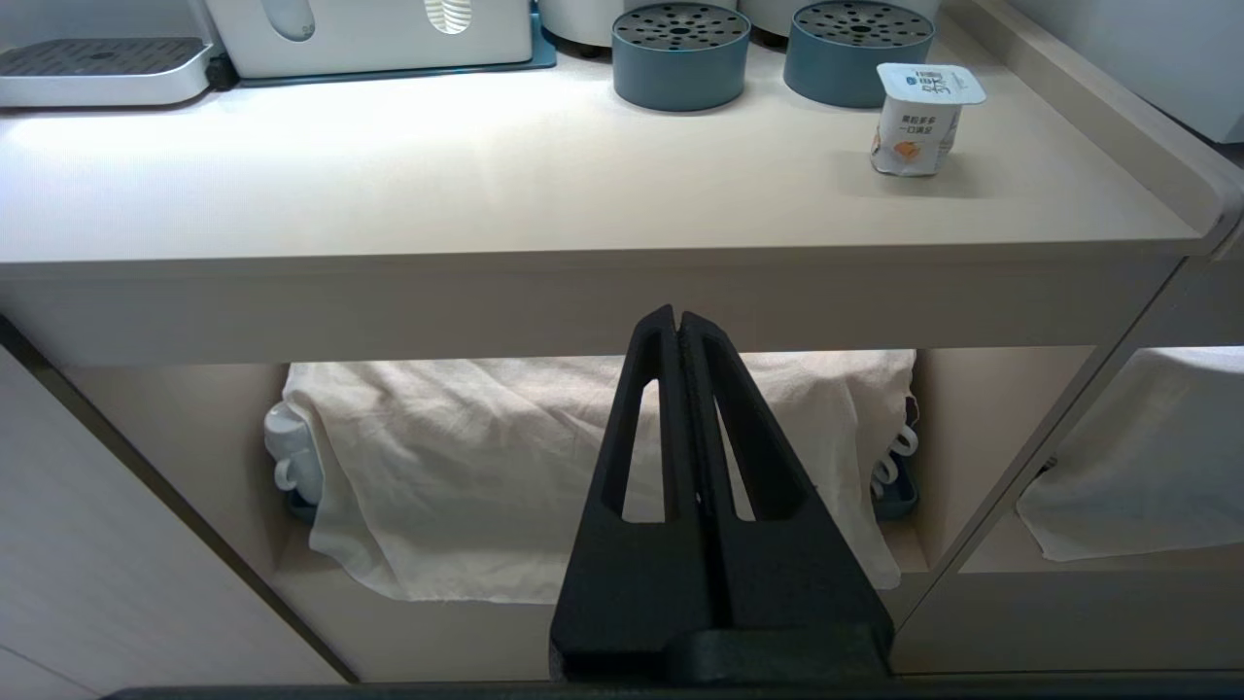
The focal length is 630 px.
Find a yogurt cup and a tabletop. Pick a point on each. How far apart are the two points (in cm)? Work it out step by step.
Yogurt cup: pixel (921, 117), depth ≈ 42.4 cm
Tabletop: pixel (487, 185), depth ≈ 45.8 cm
Gap across the image ≈ 30.2 cm
Depth gap = 45.8 - 42.4 = 3.4 cm
Straight-line distance = sqrt(gap across the image^2 + depth gap^2) = sqrt(30.2^2 + 3.4^2) = 30.4 cm
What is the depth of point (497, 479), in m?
0.760
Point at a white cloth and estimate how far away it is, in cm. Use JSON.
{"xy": [466, 468], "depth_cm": 75.5}
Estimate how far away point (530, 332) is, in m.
0.450
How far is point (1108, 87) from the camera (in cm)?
49.7
